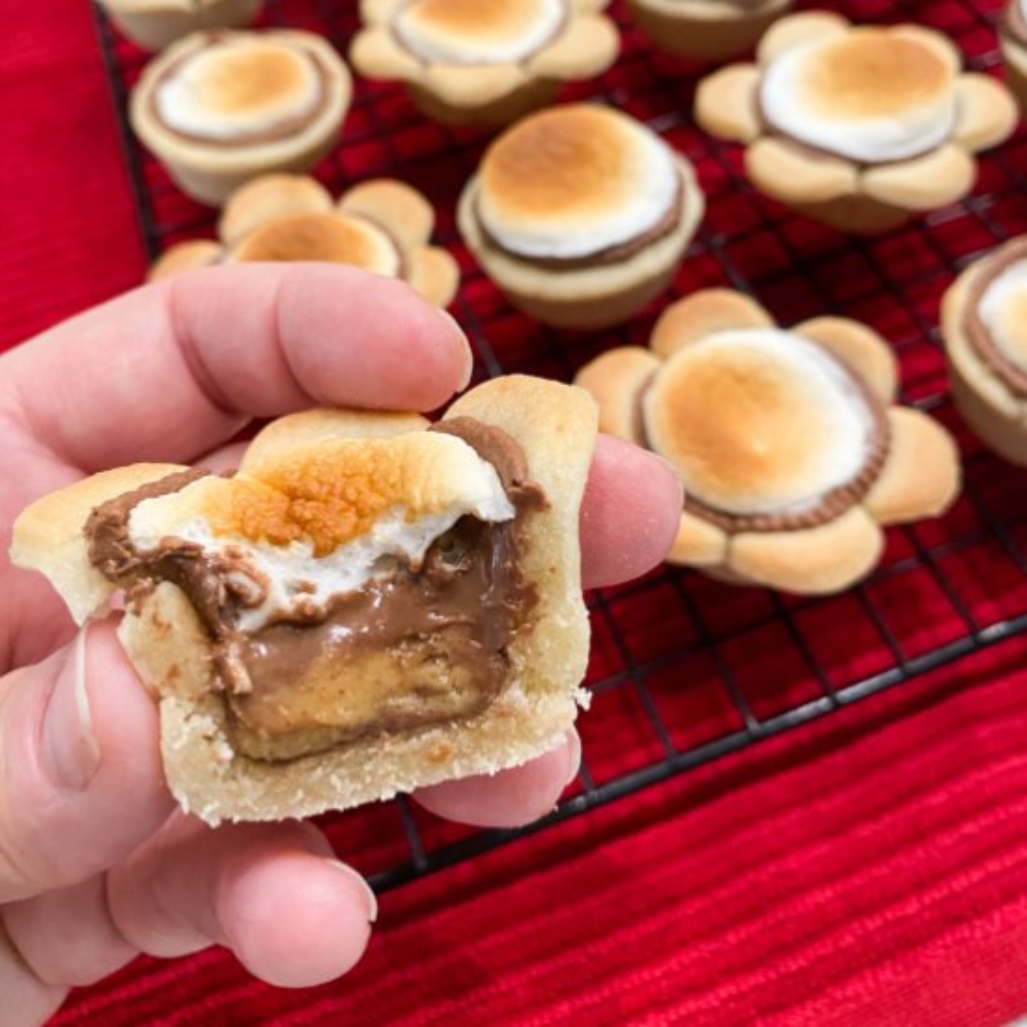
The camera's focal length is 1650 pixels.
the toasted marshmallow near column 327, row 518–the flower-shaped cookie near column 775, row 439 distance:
10.6cm
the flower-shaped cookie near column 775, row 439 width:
5.7cm
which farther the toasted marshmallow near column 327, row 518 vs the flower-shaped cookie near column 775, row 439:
the flower-shaped cookie
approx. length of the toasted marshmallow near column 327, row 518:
3.8cm
